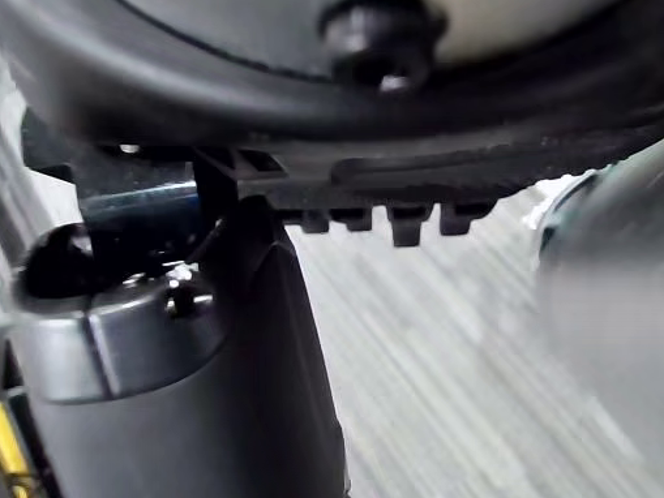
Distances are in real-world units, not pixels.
Tell me how far it is between the spot at pixel 427,394 and the spot at pixel 660,496. A rough figure will do. -> 46 centimetres.
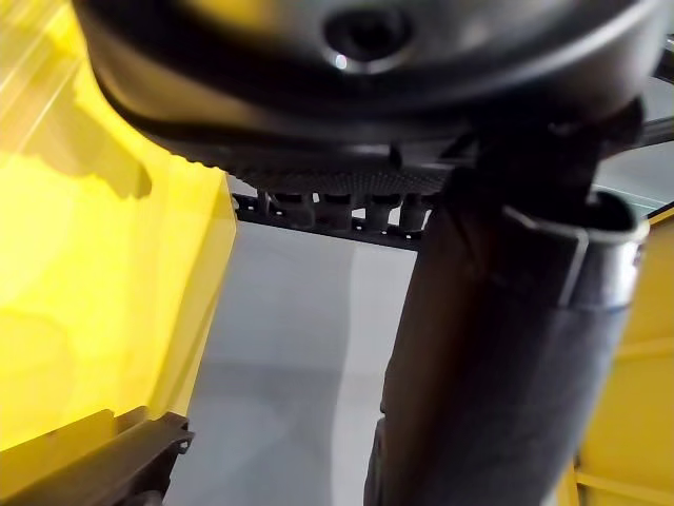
Tell me how far it is between the spot at pixel 586,375 and the spot at pixel 609,137. A rough figure will do. -> 4 centimetres.
